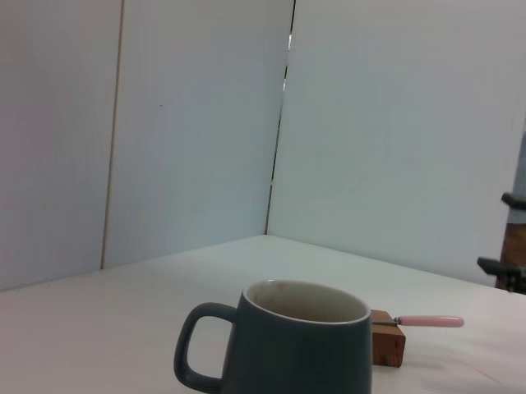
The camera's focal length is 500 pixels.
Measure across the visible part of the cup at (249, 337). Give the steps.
Actual size ~ 12.0 cm
Edge pixels: (179, 337), (371, 337)
Apparent size = 371 - 179 = 192 px
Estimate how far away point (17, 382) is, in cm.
35.0
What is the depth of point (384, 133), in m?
0.882
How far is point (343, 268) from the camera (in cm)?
80.2
